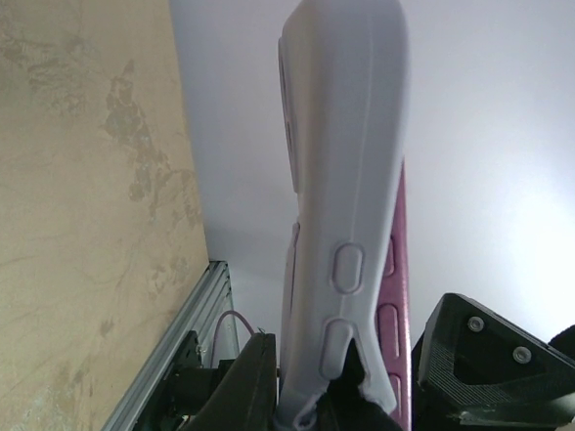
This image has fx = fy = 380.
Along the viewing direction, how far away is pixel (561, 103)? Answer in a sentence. In camera coordinates, pixel (561, 103) has a depth of 63.9 cm.
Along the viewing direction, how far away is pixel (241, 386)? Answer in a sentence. In camera coordinates, pixel (241, 386) has a depth of 6.6 cm.
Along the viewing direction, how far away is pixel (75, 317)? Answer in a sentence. In camera coordinates, pixel (75, 317) has a depth of 35.0 cm.
